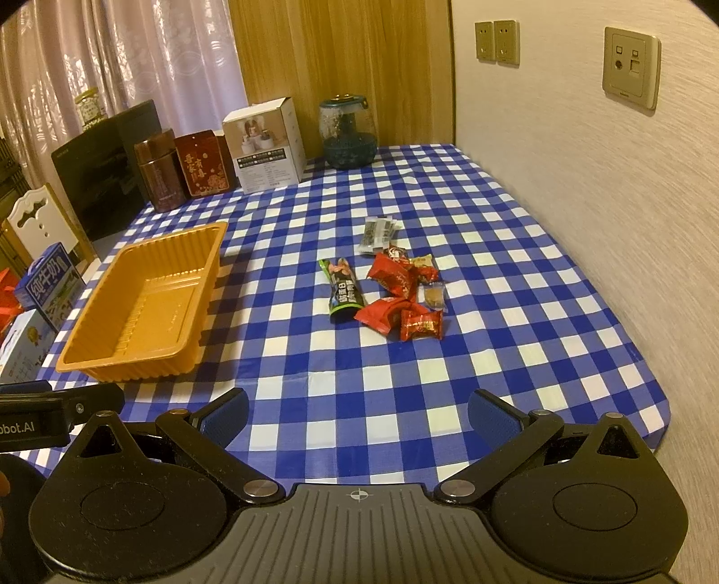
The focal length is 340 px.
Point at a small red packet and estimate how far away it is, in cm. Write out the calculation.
Position in the image: (415, 325)
Edge pixels: (401, 325), (442, 325)
Size in the image = 442 - 401 = 41 px
Physical size ≈ 4.4 cm
Distance from the camera = focal length * physical size / size in the image = 340 * 4.4 / 41 = 36.5 cm
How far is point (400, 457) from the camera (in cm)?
26.2
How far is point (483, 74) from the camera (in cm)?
52.7
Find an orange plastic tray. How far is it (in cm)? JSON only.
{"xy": [138, 327], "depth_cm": 42.1}
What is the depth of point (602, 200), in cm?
32.1
